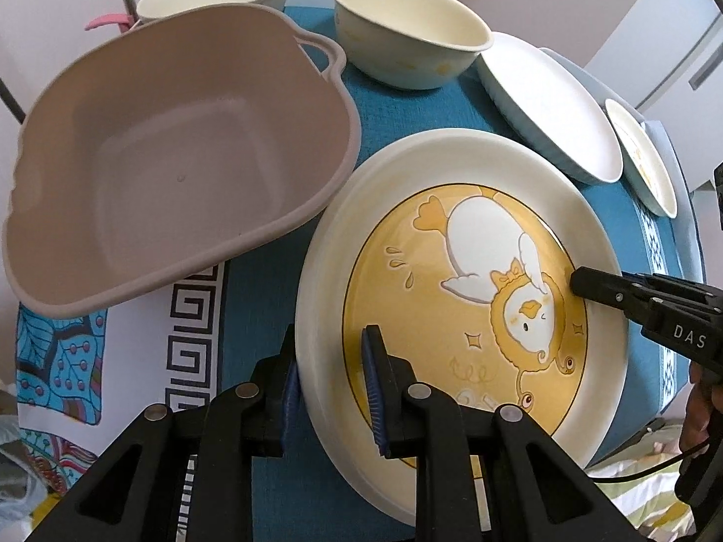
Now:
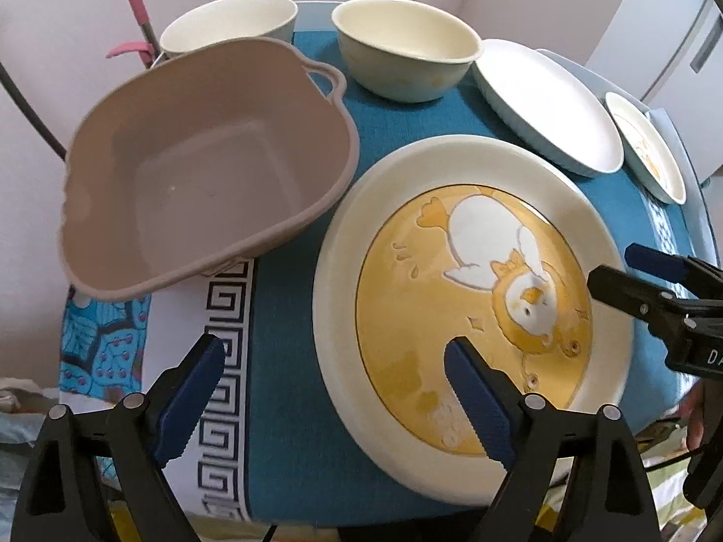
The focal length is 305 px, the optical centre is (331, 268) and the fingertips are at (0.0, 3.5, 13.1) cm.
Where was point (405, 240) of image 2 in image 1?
[400, 244]
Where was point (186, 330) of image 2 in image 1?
[148, 341]
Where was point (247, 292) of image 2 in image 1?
[216, 297]
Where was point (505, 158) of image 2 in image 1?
[509, 158]
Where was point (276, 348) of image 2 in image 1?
[250, 365]
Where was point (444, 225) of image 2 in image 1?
[443, 229]
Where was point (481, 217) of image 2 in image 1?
[482, 221]
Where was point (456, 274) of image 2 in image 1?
[454, 285]
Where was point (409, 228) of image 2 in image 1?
[404, 231]
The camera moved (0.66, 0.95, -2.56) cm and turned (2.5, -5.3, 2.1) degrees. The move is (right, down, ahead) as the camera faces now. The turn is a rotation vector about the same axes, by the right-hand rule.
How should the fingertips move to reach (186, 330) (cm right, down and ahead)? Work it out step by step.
Match in image 1: (148, 341)
Lens distortion: too large to triangulate
Estimated depth ≈ 16.8 cm
Right of the camera ≈ -8.8 cm
Down from the camera ≈ 3.7 cm
Offset = (right, down, depth) − fingertips = (-8.8, 3.7, 16.8) − (0.0, 3.5, 13.1) = (-8.8, 0.2, 3.7) cm
Would closing now pinch that exact spot? no
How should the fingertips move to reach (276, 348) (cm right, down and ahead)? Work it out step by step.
Match in image 1: (250, 365)
Lens distortion: too large to triangulate
Estimated depth ≈ 16.7 cm
Right of the camera ≈ -3.2 cm
Down from the camera ≈ 4.5 cm
Offset = (right, down, depth) − fingertips = (-3.2, 4.5, 16.7) − (0.0, 3.5, 13.1) = (-3.2, 1.0, 3.6) cm
Would closing now pinch that exact spot? no
